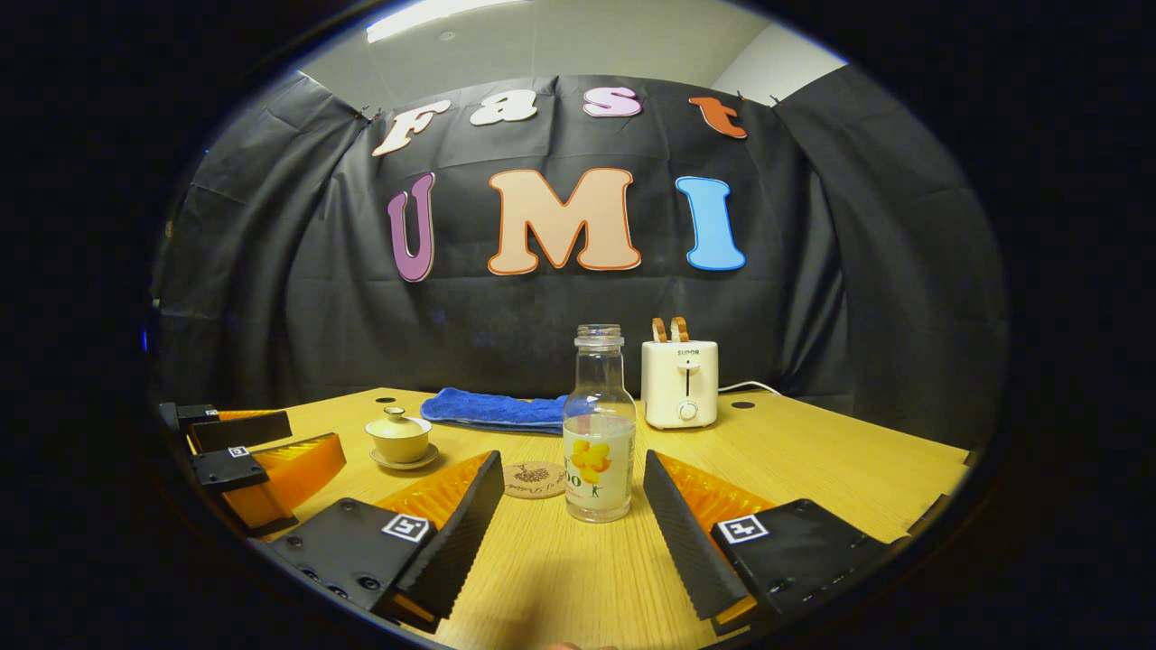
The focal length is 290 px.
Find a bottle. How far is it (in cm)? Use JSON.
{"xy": [600, 403], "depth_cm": 20.9}
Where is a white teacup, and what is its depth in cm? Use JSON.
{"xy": [399, 434], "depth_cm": 27.3}
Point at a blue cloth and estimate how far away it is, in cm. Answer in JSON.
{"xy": [467, 409], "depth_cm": 47.4}
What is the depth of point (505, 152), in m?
0.644
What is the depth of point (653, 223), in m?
0.632
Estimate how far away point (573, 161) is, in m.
0.635
